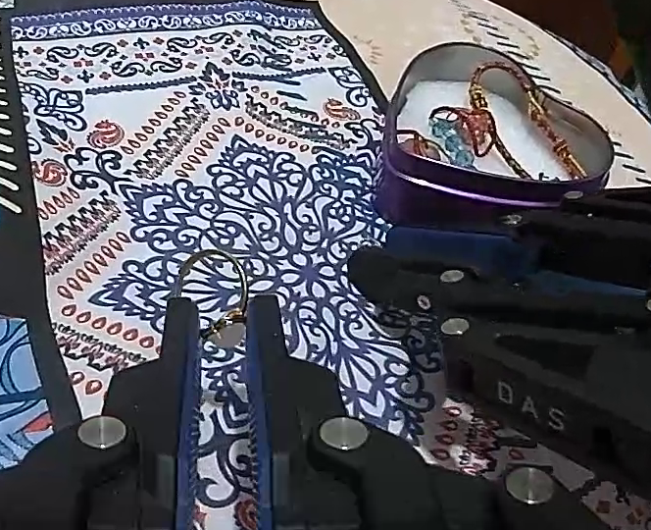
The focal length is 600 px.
Measured from the camera, the closer of the surface at 575,6 and the surface at 210,111 is the surface at 210,111.
Measured from the camera, the closer of the surface at 6,80 and the surface at 610,496 is the surface at 610,496.
Measured from the camera, the closer of the surface at 477,22 and the surface at 448,298 is the surface at 448,298.
A straight line from the surface at 210,111 to the surface at 610,496 would be 8 inches long.
The surface at 627,298 sits 5 inches from the camera.
